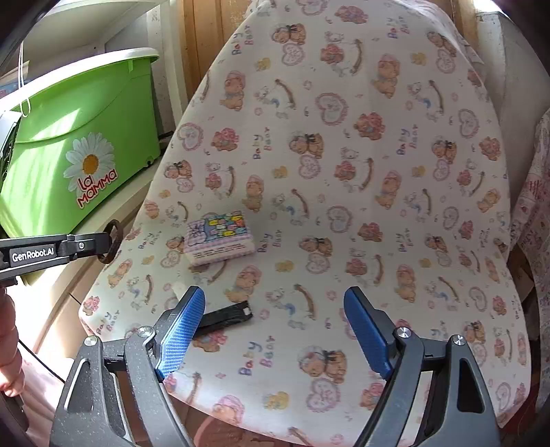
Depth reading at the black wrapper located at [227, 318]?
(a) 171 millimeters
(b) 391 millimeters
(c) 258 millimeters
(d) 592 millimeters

(a)

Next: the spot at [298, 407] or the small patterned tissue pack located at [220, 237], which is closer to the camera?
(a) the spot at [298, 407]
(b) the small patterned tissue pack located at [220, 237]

(a)

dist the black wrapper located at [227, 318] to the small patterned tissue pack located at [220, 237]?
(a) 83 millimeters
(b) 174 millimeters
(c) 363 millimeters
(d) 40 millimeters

(a)

